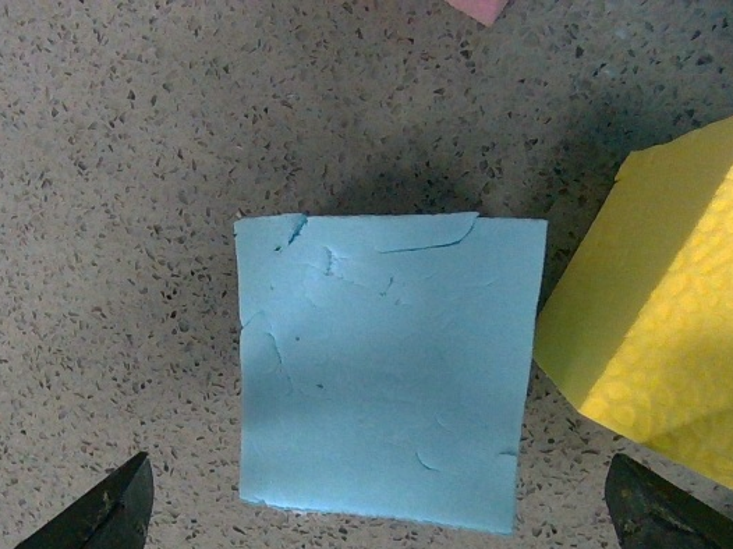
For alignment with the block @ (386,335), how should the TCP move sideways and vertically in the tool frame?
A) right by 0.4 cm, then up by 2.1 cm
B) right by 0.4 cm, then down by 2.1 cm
A) right by 0.4 cm, then up by 2.1 cm

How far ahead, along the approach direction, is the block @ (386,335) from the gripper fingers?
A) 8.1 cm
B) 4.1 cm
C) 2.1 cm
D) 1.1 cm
D) 1.1 cm

